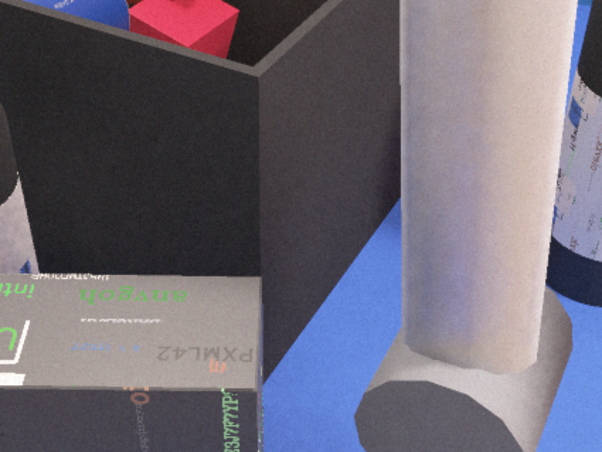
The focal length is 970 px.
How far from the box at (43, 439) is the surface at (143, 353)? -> They're about 4.7 centimetres apart.
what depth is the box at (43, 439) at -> Around 33.6 centimetres.
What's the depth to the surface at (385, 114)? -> It's 65.7 centimetres away.
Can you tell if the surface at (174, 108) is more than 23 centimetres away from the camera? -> yes
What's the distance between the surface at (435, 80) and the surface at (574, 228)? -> 37.3 centimetres or so.
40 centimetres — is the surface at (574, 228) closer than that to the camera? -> no
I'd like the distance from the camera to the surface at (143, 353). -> Close to 33.2 centimetres.
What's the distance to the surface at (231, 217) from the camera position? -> Roughly 52.6 centimetres.
